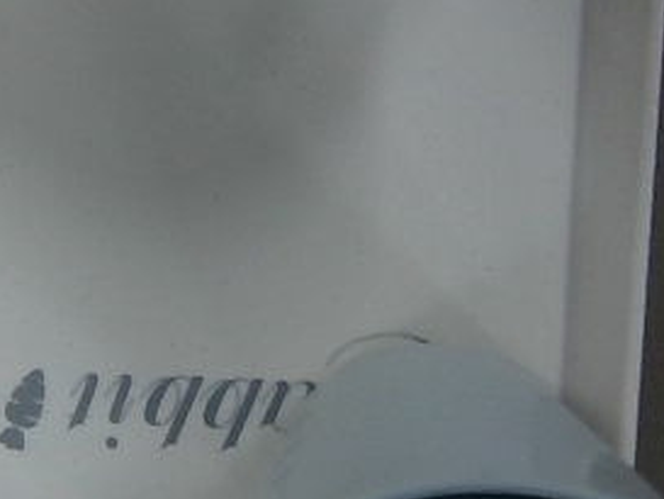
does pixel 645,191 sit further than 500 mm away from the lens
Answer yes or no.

no

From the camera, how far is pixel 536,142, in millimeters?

approximately 203 mm

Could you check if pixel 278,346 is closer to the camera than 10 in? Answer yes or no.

yes

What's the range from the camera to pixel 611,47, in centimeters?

approximately 19.8 cm

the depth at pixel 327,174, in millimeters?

approximately 205 mm

